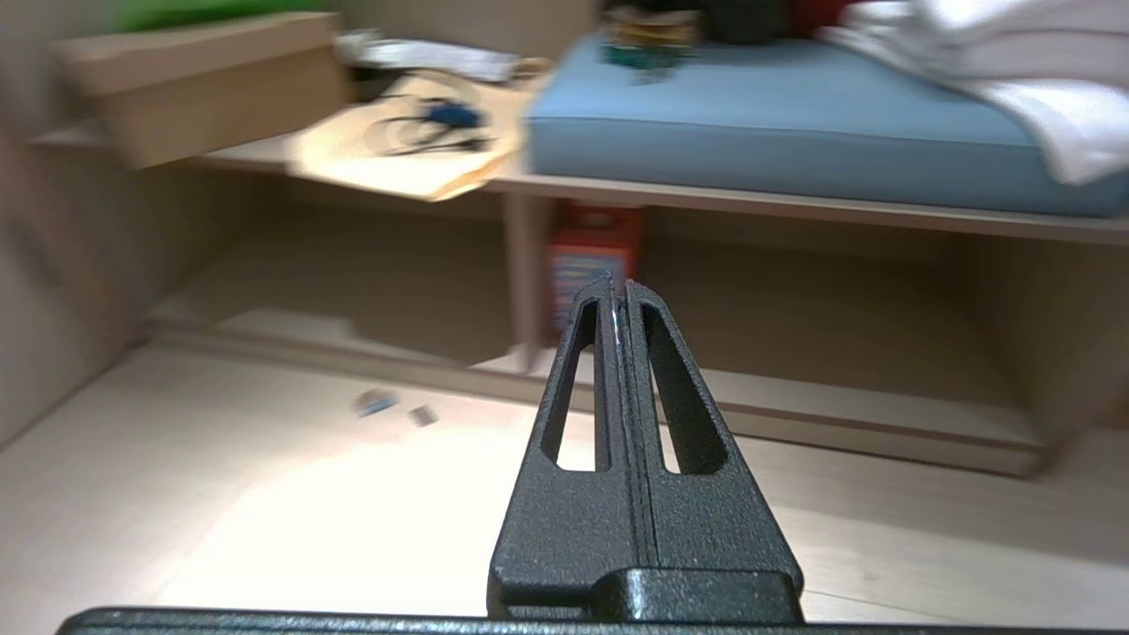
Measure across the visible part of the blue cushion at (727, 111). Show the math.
Real size ≈ 54.4 cm
Endpoints: (541, 96), (1031, 136)
Size in pixels = √((1031 − 541)² + (136 − 96)²) = 492 px
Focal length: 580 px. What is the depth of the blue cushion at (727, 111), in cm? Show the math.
Distance from the camera = focal length × real size / size in pixels = 580 × 54.4 / 492 = 64.1 cm
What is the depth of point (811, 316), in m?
1.036
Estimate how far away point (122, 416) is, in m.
0.984
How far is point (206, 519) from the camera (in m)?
0.850
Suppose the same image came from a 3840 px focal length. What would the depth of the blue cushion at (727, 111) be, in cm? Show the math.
Distance from the camera = focal length × real size / size in pixels = 3840 × 54.4 / 492 = 424.6 cm
